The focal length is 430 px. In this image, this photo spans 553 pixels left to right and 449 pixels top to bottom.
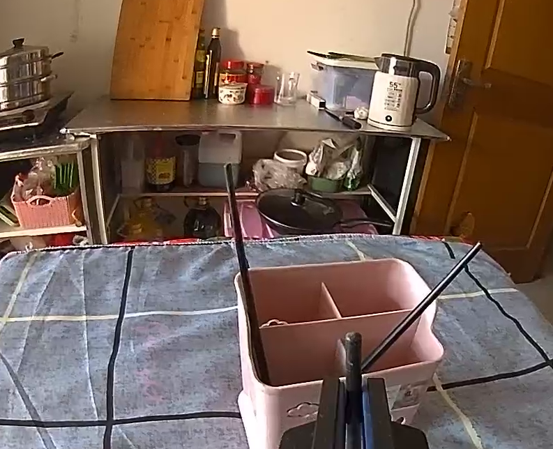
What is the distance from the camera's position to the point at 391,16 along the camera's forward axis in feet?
5.095

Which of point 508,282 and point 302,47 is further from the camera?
point 302,47

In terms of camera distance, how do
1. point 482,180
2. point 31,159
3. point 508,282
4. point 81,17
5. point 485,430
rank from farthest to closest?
point 482,180 > point 81,17 > point 31,159 > point 508,282 > point 485,430

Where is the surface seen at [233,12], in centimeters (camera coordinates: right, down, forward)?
(-18.8, -79.9, 147.6)

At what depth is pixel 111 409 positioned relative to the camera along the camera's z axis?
14.03 inches

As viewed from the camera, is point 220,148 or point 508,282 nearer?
point 508,282

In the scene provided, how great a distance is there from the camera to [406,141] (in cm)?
143.2

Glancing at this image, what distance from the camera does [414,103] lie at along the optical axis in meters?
1.279

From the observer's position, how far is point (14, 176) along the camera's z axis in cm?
125.5

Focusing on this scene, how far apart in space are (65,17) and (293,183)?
1.125 m

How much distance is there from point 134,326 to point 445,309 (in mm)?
389

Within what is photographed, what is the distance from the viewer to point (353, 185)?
1.693 metres

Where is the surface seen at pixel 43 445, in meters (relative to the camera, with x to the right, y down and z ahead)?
(-0.221, 0.185, 0.309)

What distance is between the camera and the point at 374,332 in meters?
0.323

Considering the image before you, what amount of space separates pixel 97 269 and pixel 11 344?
0.167 meters

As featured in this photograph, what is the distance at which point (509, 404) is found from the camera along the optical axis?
0.373 metres

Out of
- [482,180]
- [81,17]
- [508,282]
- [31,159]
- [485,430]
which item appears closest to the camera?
[485,430]

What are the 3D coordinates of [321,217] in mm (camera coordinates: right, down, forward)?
(149, -24, 1439)

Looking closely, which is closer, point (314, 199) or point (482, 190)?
point (314, 199)

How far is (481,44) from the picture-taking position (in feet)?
4.234

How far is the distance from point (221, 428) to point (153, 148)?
1.329 meters

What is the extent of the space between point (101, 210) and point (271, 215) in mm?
561

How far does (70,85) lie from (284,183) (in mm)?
940
